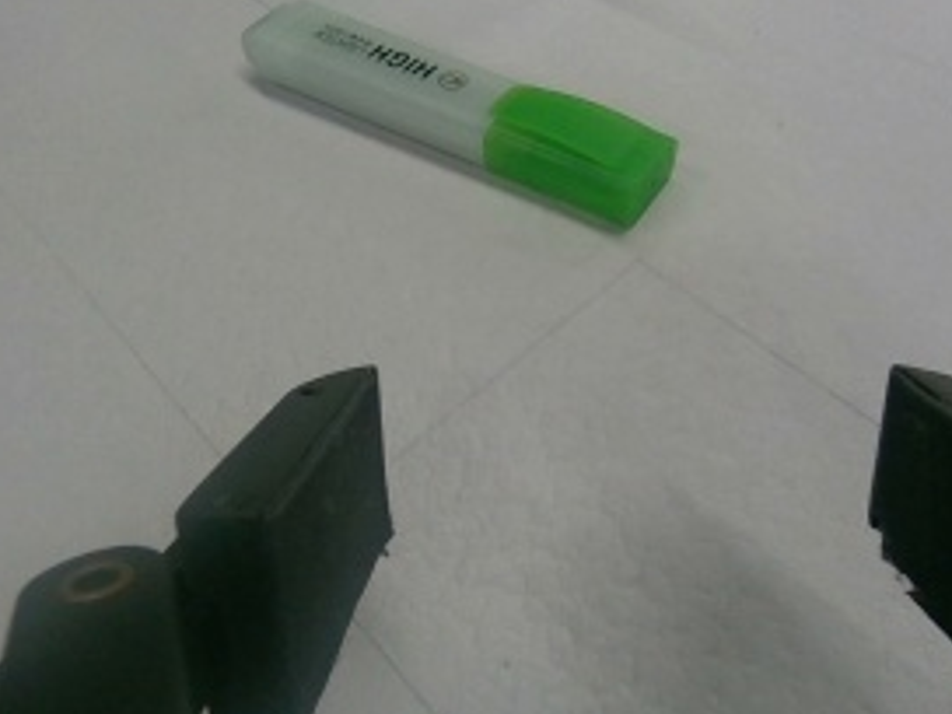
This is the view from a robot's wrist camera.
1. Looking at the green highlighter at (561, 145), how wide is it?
0.9 inches
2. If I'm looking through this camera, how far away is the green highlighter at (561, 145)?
6.8 inches
